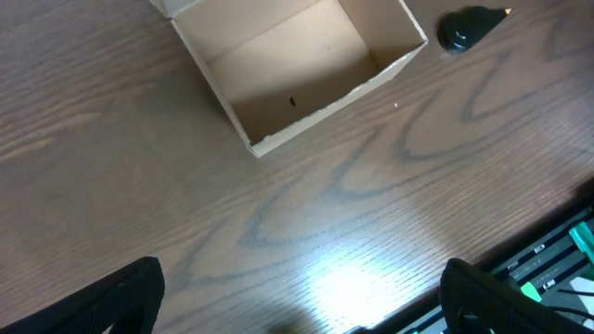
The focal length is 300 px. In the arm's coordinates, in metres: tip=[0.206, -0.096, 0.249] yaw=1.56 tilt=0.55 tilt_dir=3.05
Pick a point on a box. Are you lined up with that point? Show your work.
Box: at (293, 56)
Where the gripper would land: (286, 217)
Error right in the image ≈ 0.007 m
Error up in the image ≈ 0.195 m
Image right, in the arm's axes = (cos(yaw), sin(yaw)) = (cos(1.56), sin(1.56)) = (0.011, 1.000)
Image up, in the arm's axes = (-sin(yaw), cos(yaw)) = (-1.000, 0.011)
Move = error right × image right + error up × image up = 0.007 × (0.011, 1.000) + 0.195 × (-1.000, 0.011) = (-0.195, 0.009) m
New position = tip + move = (0.206, -0.096) + (-0.195, 0.009) = (0.011, -0.087) m
Distance to move = √((-0.195)² + 0.009²) = 0.195 m
Lined up (within 0.02 m)? 0.195 ≥ 0.02, so no
